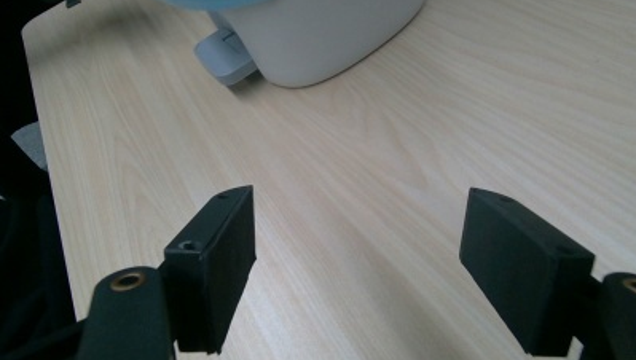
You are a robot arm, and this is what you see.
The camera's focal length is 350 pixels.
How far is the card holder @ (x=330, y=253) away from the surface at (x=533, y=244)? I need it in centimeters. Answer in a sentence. This photo doesn't show any card holder.
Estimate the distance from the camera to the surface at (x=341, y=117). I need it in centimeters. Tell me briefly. About 26.5 centimeters.
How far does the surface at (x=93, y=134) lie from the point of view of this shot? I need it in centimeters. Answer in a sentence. Its depth is about 33.7 centimeters.
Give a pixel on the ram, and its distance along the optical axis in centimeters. The camera can't see the ram from here.
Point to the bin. (x=330, y=32)
